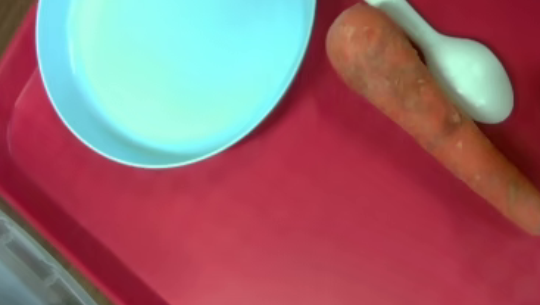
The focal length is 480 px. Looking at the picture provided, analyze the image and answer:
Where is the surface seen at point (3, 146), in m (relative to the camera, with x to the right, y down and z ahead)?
(-0.179, -0.003, 0.358)

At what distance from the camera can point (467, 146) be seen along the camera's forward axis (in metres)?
0.215

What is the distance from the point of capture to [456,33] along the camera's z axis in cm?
24.9

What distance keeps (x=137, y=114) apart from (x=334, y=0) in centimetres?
14.0

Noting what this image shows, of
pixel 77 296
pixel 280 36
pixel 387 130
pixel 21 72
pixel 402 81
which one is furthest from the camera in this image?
pixel 21 72

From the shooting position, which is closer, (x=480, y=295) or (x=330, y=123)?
(x=480, y=295)

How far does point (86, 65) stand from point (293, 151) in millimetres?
153

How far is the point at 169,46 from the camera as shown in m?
0.316

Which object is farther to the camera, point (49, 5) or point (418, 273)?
point (49, 5)

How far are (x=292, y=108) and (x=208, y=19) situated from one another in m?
0.079

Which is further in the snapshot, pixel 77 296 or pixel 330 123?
pixel 77 296

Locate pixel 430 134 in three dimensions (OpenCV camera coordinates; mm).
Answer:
(77, -9, 222)

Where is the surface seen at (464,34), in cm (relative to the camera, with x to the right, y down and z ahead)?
(10.3, -6.3, 24.7)

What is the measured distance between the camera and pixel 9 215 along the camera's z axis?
0.350m

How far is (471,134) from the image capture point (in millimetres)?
216

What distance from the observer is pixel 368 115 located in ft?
0.859

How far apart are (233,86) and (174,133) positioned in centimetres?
4.7

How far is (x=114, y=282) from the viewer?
303mm

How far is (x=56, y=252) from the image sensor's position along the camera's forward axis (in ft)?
1.082

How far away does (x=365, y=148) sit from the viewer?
26.0 cm

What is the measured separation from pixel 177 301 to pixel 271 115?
0.125 metres

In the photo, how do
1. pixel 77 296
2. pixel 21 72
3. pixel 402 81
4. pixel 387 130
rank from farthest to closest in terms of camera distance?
pixel 21 72
pixel 77 296
pixel 387 130
pixel 402 81

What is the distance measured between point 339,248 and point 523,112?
0.120 metres
